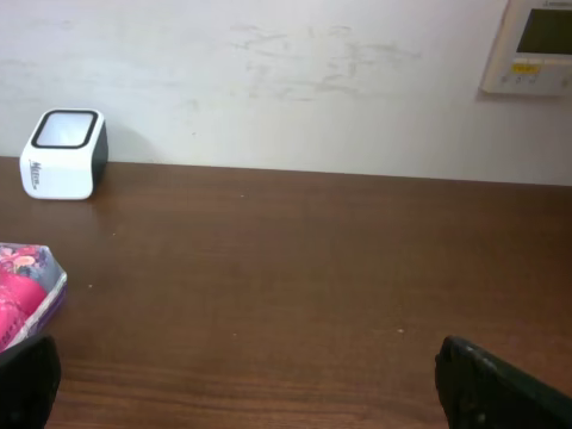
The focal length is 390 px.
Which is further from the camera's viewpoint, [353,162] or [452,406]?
[353,162]

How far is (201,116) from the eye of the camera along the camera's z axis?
58.0 cm

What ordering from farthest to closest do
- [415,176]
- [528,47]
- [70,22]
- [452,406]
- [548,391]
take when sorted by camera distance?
[415,176] → [528,47] → [70,22] → [452,406] → [548,391]

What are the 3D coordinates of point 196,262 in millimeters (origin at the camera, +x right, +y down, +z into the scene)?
(-95, 51, 399)

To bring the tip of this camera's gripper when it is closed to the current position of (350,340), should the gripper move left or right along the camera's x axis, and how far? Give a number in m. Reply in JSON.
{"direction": "right", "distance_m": 0.064}

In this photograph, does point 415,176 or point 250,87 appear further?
point 415,176

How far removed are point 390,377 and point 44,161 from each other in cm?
45.4

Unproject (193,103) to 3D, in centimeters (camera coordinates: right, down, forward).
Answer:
(-13.9, -16.7, 56.9)

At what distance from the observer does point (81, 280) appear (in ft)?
1.158

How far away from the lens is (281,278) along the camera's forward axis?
391 mm

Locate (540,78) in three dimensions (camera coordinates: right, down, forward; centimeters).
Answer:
(35.2, -19.0, 57.3)

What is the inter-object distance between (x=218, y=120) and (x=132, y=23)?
6.98 inches

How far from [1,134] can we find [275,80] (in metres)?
0.443

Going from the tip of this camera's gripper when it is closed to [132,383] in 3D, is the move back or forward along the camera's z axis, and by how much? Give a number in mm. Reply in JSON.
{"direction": "forward", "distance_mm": 174}

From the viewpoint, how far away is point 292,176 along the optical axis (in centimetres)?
61.7

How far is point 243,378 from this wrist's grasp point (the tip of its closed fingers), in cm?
21.0

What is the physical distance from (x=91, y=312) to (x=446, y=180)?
56.5 centimetres

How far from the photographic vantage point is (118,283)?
1.172 feet

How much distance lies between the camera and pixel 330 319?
1.143ft

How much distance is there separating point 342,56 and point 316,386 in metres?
0.440

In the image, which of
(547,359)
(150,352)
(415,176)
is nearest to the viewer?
(150,352)

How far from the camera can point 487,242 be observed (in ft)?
1.634

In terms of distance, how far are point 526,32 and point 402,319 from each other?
432mm

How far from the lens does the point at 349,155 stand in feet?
2.067

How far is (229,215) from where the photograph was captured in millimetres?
491

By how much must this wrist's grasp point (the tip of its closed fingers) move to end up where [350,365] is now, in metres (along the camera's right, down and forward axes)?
(0.060, 0.083, 0.213)

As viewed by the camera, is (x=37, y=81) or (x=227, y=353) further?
(x=37, y=81)
